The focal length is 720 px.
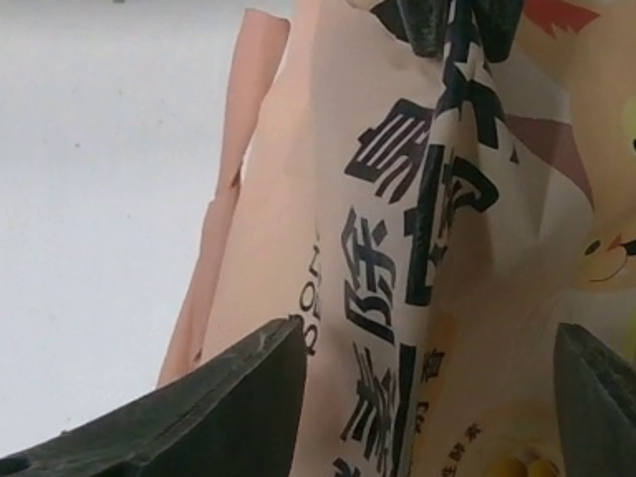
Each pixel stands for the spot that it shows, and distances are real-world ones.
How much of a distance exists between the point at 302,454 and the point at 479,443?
0.122 feet

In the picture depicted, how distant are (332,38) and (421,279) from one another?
0.200ft

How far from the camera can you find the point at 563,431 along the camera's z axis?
0.421 feet

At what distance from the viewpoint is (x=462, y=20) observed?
0.374 feet

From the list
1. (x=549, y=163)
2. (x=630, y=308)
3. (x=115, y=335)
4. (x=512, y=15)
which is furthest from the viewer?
(x=115, y=335)

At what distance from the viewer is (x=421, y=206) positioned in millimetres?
117

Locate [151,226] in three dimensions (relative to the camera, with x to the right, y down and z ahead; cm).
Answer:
(-7.5, -0.6, 35.5)

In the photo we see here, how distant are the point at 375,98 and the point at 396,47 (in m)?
0.010

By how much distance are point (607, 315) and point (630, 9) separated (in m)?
0.071

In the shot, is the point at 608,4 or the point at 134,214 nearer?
the point at 608,4

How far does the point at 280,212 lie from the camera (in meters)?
0.175

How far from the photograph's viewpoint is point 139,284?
0.355 metres

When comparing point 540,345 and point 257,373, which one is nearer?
point 257,373

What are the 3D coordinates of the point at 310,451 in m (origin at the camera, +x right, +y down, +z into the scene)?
(-0.001, 0.044, 0.150)

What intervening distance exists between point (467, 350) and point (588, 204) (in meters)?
0.039

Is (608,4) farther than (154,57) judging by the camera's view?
No

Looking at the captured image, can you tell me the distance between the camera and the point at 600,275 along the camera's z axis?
0.500 ft

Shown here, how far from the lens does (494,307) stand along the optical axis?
5.30 inches

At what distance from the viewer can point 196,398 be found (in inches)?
4.07

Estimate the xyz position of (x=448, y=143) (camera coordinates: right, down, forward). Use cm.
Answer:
(2.1, -1.6, 11.6)

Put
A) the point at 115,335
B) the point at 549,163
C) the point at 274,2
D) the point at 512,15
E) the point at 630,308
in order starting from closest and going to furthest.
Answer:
the point at 512,15 → the point at 549,163 → the point at 630,308 → the point at 274,2 → the point at 115,335

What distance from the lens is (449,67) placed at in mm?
115

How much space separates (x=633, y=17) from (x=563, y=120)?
0.037 meters
